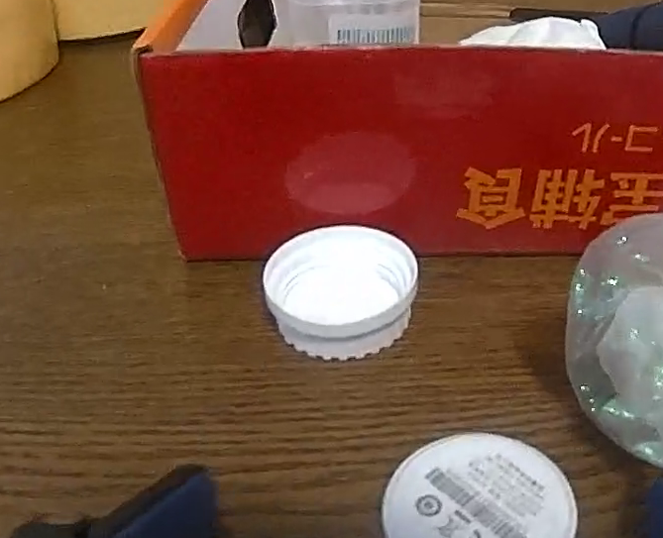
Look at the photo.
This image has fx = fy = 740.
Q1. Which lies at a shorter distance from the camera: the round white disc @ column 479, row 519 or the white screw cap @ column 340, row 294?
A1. The round white disc.

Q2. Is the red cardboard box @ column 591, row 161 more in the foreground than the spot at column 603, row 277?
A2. No.

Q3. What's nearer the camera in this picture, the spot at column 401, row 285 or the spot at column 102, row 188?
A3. The spot at column 401, row 285.

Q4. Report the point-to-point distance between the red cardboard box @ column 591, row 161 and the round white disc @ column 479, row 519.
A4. 10.6 cm.

